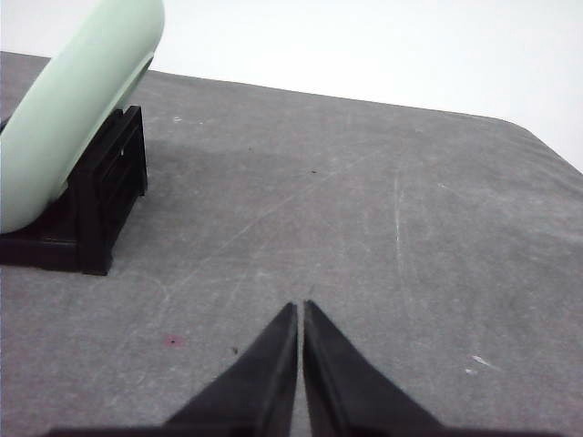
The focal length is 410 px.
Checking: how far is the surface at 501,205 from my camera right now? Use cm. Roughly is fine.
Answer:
About 44 cm.
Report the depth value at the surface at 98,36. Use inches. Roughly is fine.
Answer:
Roughly 8 in from the viewpoint.
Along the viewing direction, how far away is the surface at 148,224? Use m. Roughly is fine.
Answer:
The camera is 0.33 m from the surface at 148,224.
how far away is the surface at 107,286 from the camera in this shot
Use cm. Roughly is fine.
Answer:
27 cm.
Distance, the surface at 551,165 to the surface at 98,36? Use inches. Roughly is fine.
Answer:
Straight line: 23 in.
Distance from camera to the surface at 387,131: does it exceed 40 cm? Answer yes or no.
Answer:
yes
